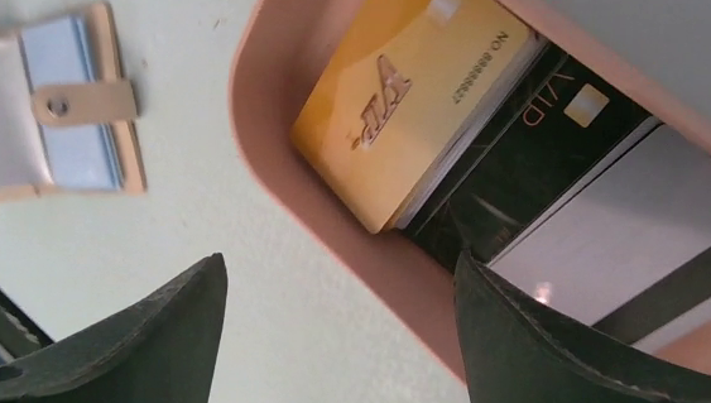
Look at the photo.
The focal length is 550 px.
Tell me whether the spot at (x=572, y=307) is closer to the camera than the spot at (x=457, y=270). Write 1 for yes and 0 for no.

0

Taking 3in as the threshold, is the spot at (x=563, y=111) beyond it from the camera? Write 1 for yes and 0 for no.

1

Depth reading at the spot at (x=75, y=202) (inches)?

Close to 13.8in.

